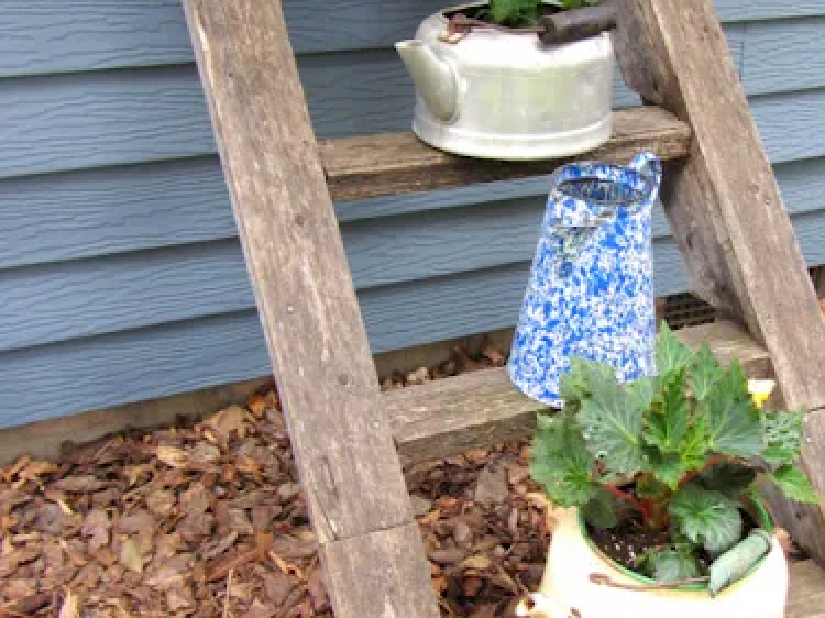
| the white enamel planter with flowers seen at x=665, y=542 / the blue speckled enamel coffee pot seen at x=590, y=278 distance | 0.27 m |
| the blue speckled enamel coffee pot estimated length | 0.26 m |
